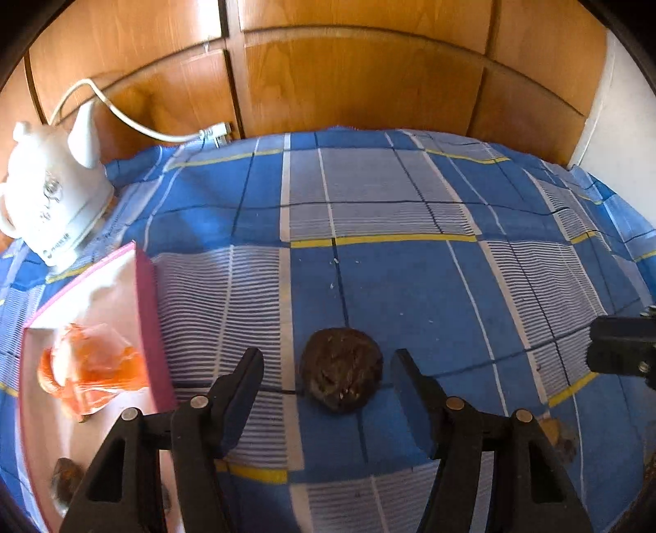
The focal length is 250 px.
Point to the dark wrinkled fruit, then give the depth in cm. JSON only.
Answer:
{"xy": [341, 369], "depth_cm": 11.7}

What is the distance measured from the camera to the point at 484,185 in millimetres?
248

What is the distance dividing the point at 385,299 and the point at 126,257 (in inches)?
7.73

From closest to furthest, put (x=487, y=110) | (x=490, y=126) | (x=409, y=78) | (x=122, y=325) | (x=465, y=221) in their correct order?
1. (x=122, y=325)
2. (x=465, y=221)
3. (x=409, y=78)
4. (x=487, y=110)
5. (x=490, y=126)

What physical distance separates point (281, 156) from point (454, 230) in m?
0.21

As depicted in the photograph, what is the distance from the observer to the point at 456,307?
0.16 metres

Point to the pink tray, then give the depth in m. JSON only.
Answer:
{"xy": [150, 324], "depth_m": 0.128}

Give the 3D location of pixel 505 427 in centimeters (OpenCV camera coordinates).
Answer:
(6.1, 4.8, 5.9)

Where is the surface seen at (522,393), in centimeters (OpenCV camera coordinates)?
(13.6, 7.4, 12.3)

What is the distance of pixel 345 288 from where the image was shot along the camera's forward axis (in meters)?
0.17

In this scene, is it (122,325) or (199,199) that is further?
(199,199)

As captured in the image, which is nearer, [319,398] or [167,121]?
[319,398]

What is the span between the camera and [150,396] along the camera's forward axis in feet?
0.30

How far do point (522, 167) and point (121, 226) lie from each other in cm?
58.5

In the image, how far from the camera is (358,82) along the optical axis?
26.9 centimetres

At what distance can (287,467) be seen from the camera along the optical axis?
0.10 meters

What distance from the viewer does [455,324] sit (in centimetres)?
15.4

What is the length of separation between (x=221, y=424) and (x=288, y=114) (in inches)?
14.96

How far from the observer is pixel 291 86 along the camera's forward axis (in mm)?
268
